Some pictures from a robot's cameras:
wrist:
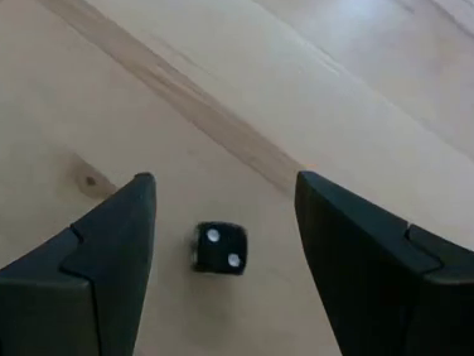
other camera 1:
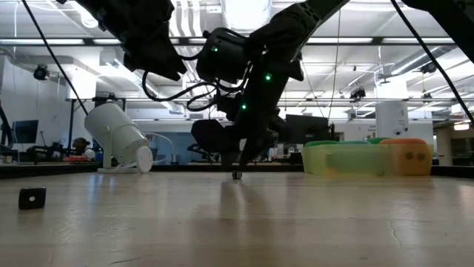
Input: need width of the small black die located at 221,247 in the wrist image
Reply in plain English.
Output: The small black die located at 221,247 in the wrist image: about 1.5 cm.
